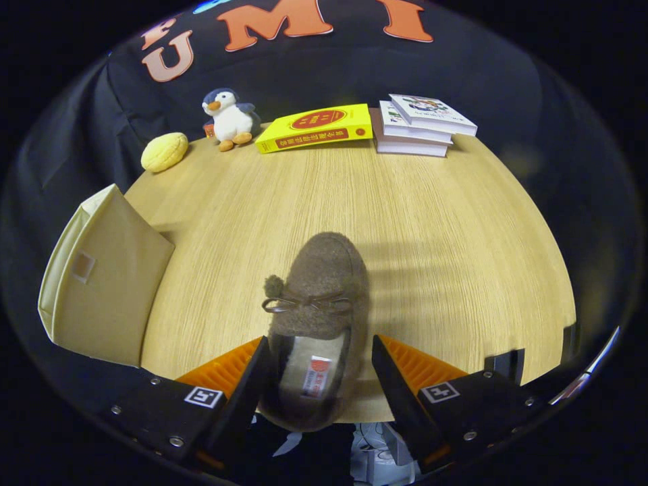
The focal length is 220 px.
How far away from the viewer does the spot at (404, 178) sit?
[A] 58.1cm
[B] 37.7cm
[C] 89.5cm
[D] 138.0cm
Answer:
[B] 37.7cm
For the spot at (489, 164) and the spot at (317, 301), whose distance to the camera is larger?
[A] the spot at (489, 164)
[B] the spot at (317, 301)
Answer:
[A] the spot at (489, 164)
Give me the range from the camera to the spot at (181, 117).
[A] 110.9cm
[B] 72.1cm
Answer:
[B] 72.1cm
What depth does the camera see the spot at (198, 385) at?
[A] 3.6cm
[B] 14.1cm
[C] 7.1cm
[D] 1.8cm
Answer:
[C] 7.1cm
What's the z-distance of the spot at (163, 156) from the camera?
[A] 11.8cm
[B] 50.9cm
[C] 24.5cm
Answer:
[B] 50.9cm
